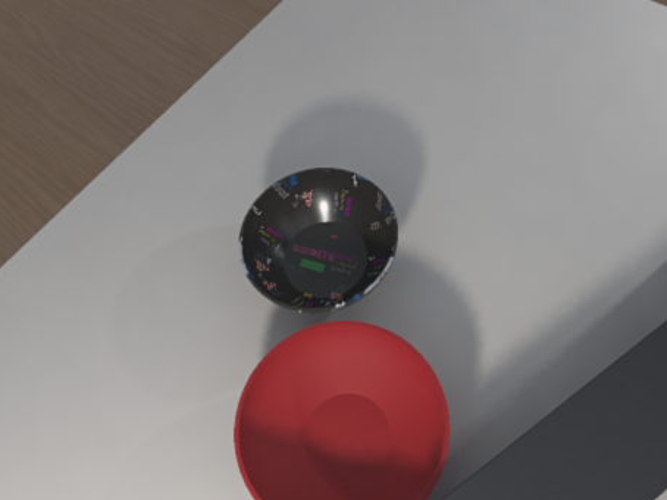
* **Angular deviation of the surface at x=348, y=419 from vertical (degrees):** 90
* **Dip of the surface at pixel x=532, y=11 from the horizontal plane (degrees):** 0
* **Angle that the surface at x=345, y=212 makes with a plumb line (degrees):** 44
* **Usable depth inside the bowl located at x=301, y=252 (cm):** 4
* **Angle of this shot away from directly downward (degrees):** 28
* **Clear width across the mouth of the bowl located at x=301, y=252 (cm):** 12
